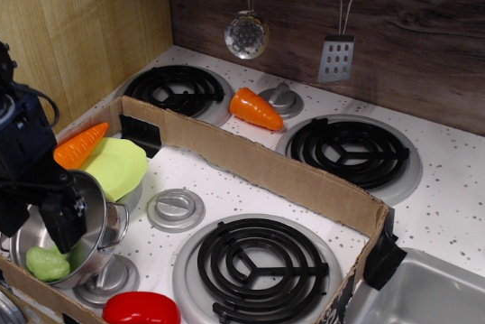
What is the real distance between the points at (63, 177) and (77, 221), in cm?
5.2
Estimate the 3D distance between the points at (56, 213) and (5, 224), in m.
0.074
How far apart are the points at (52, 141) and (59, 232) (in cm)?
6.4
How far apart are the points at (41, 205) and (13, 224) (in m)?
0.068
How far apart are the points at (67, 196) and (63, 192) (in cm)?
0.6
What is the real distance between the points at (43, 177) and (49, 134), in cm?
3.6
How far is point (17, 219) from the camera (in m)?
0.424
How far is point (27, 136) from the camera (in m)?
0.359
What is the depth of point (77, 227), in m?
0.398
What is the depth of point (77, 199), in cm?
36.4
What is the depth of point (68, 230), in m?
0.390
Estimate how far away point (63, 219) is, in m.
0.369
